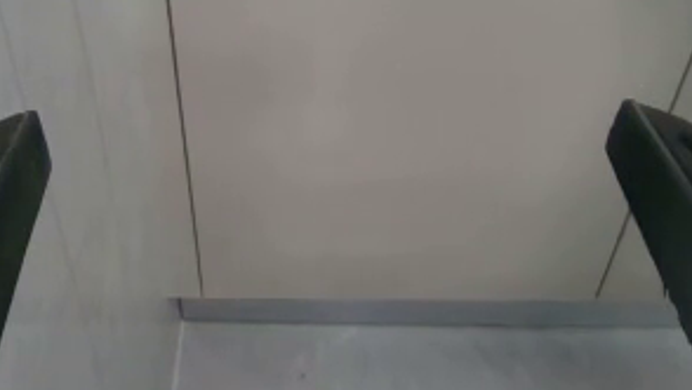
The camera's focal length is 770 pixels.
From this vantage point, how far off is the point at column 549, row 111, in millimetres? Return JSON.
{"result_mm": 616}
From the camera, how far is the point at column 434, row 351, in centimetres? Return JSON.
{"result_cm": 85.4}
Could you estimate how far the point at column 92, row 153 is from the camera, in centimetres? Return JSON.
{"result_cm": 43.5}
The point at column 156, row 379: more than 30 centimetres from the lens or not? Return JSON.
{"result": true}
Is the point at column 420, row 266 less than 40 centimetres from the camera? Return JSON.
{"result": false}
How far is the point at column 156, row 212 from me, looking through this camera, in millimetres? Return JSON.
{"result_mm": 639}
